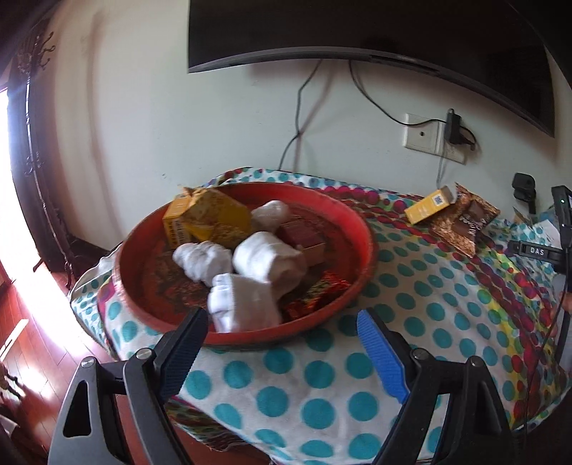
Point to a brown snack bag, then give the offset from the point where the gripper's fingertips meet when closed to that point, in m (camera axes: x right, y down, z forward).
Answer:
[464, 222], offset (0.323, -0.078, 0.157)

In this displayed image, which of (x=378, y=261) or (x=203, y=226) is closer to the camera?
(x=203, y=226)

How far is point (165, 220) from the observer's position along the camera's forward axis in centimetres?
26.3

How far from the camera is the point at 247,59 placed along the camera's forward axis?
336 mm

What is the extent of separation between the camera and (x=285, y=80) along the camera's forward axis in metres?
0.422

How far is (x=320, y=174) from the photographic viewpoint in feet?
1.754

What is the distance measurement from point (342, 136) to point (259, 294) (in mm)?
453

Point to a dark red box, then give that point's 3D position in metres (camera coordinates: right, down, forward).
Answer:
[304,235], at (0.026, -0.013, 0.262)

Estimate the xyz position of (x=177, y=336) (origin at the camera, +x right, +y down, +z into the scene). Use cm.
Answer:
(-4.3, 3.7, 7.8)

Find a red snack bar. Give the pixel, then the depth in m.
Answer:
(317, 293), 0.197 m

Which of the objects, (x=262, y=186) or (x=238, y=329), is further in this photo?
(x=262, y=186)

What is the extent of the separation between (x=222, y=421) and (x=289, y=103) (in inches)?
23.18

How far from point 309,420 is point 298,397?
21 millimetres

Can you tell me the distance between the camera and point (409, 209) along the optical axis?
1.136 feet

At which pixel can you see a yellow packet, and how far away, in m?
(218, 214), 0.262 m

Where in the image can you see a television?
[357,32]

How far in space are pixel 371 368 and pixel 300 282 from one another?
12.0cm

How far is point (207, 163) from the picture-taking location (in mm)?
612

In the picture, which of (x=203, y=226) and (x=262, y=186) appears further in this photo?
(x=262, y=186)

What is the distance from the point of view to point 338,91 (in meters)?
0.405

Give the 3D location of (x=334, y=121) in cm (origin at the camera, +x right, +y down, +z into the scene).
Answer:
(12.3, -29.6, 45.1)

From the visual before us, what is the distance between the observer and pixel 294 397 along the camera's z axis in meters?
0.134

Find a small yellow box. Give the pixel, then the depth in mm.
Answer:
[429, 205], 310 mm
